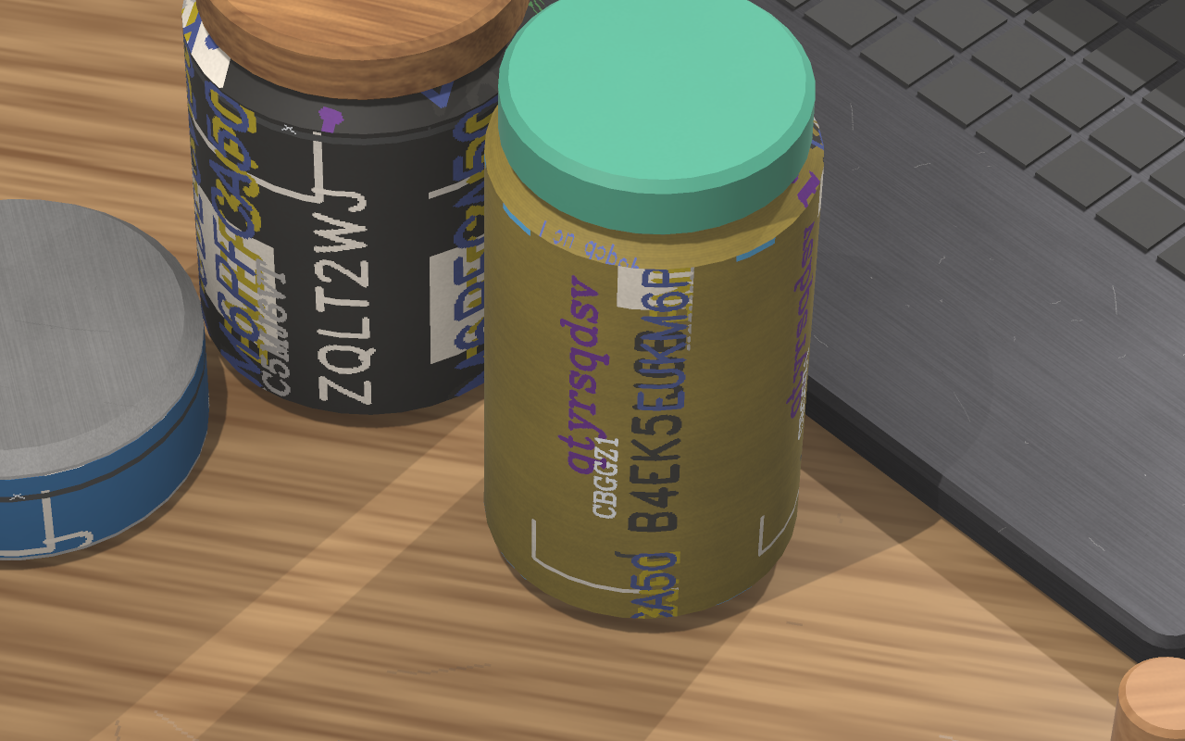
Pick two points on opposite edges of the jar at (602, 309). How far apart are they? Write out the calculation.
Physical size ≈ 6.8 cm
Edges: (484, 309), (812, 309)
Apparent size = 812 − 484 = 328 px
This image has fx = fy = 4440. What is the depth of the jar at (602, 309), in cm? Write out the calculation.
Depth = focal length × physical size / apparent size = 4440 × 6.8 / 328 = 92.0 cm
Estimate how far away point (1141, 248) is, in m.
1.027
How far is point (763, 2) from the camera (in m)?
1.084
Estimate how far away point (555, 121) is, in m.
0.878
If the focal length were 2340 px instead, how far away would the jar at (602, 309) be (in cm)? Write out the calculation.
Depth = focal length × physical size / apparent size = 2340 × 6.8 / 328 = 48.5 cm
